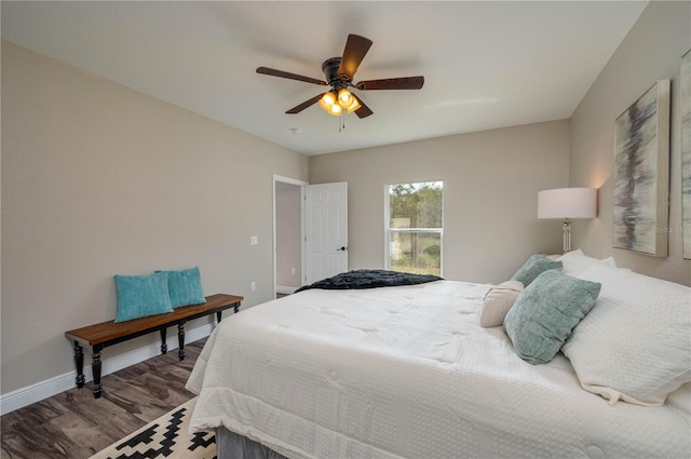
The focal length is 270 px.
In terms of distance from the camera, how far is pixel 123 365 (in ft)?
8.30

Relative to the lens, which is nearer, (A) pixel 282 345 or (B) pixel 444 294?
(A) pixel 282 345

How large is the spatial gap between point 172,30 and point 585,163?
3.83 metres

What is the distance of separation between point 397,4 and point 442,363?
6.57ft

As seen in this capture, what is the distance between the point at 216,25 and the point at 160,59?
73 cm

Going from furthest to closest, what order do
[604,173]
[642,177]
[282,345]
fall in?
1. [604,173]
2. [642,177]
3. [282,345]

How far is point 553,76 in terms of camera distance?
2459 millimetres

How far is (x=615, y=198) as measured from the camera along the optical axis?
6.57 feet

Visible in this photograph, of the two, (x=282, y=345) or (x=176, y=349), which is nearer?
(x=282, y=345)

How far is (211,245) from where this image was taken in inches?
132

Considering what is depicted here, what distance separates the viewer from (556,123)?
3.46 metres

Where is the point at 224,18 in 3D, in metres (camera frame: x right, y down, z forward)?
(-0.79, -1.36, 1.76)

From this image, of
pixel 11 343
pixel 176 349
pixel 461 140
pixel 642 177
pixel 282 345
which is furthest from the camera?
pixel 461 140

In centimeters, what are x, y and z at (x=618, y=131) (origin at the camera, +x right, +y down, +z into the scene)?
(195, -70, 195)

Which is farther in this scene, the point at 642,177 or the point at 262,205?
the point at 262,205

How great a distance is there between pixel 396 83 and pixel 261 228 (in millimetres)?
2863

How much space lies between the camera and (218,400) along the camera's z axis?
4.69 feet

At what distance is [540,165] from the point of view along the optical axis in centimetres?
355

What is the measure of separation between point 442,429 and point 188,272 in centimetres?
285

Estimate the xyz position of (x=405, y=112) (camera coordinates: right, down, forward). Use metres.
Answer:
(0.70, -1.36, 3.17)

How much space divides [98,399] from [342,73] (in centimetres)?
308

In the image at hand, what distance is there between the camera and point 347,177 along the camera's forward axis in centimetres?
479

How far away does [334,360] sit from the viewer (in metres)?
1.22
